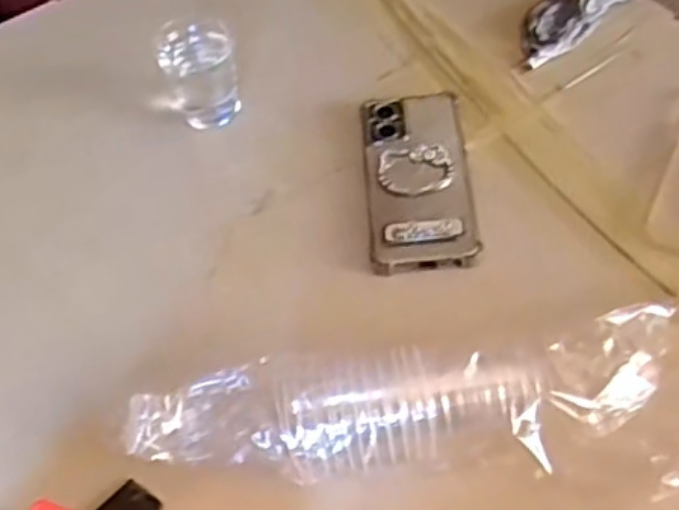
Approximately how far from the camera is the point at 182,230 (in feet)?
2.044

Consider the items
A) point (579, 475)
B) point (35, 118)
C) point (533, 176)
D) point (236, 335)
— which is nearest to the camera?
point (579, 475)

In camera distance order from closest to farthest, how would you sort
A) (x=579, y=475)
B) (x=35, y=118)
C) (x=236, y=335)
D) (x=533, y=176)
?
(x=579, y=475)
(x=236, y=335)
(x=533, y=176)
(x=35, y=118)

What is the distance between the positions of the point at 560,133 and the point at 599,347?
0.204 m

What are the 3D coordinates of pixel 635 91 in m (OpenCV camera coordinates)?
(0.233, -0.129, 0.664)

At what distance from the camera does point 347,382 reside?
464 millimetres

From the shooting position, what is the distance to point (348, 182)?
63.5cm

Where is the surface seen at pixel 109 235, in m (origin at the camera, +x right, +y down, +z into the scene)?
(-0.165, -0.014, 0.626)

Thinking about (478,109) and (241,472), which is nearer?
(241,472)

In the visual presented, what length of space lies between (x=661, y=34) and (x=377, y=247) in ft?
1.060

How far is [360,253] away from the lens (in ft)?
1.925

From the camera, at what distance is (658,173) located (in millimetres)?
605

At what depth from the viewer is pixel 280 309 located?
0.563 meters

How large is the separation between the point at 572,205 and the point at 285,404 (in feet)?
0.867

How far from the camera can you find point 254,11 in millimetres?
767

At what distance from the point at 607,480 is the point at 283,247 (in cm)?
26.7

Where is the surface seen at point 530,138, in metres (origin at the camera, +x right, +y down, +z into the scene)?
(0.143, -0.088, 0.639)

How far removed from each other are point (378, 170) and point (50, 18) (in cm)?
35.9

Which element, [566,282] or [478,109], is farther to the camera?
[478,109]

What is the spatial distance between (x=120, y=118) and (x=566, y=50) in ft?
1.202

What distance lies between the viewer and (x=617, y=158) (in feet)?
2.033

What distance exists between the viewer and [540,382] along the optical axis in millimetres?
462

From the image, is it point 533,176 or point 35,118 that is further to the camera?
point 35,118
